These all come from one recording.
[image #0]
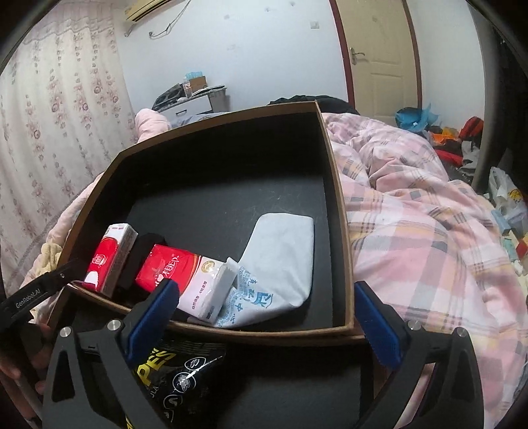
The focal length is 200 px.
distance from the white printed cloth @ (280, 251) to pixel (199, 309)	0.093 metres.
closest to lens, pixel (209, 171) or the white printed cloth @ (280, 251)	The white printed cloth @ (280, 251).
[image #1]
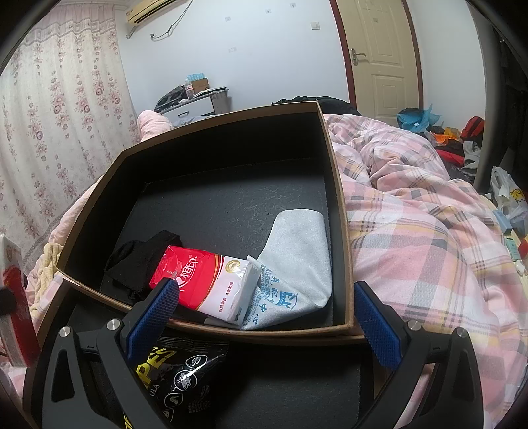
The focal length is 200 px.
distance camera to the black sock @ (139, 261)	0.220 metres.
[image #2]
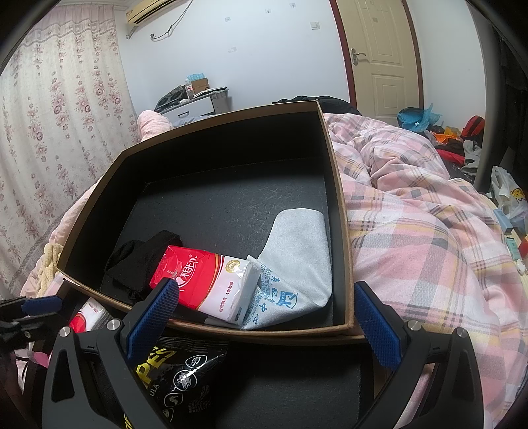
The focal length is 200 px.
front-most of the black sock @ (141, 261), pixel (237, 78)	The black sock @ (141, 261).
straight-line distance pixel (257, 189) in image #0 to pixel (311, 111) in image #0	0.122 metres.
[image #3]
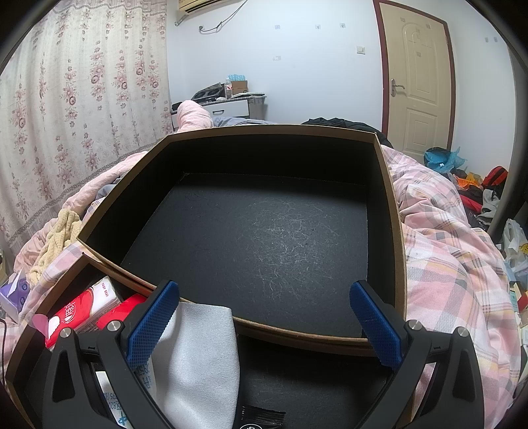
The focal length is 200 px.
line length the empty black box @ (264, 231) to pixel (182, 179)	0.194 metres.
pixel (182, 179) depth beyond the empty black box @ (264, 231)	0.103 metres.
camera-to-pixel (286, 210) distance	0.242 metres.
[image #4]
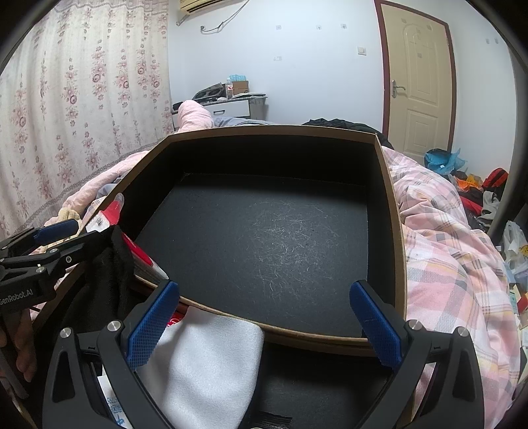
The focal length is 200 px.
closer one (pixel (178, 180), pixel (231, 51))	Pixel (178, 180).
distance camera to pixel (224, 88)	1.787 metres.
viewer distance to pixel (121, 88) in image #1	1.449 metres.
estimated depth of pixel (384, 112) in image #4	1.479 metres.
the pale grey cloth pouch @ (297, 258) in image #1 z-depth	0.190 metres.
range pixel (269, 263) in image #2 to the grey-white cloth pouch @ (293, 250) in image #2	0.027 metres.
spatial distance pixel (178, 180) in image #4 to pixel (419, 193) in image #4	0.428 metres.
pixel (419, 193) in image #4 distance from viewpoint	0.282 metres.
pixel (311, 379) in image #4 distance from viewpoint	0.118 metres.
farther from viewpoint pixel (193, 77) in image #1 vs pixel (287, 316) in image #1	Pixel (193, 77) in image #1.
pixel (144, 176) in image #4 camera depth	0.260 metres.
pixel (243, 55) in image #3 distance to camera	1.659 metres.
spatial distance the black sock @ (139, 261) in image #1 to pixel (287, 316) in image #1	0.187 metres.
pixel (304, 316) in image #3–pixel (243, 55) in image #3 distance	2.465 metres.
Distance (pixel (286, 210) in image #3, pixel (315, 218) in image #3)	0.036 metres.
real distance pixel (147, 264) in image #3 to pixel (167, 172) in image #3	0.158 metres.
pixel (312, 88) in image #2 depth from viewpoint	1.757 metres.
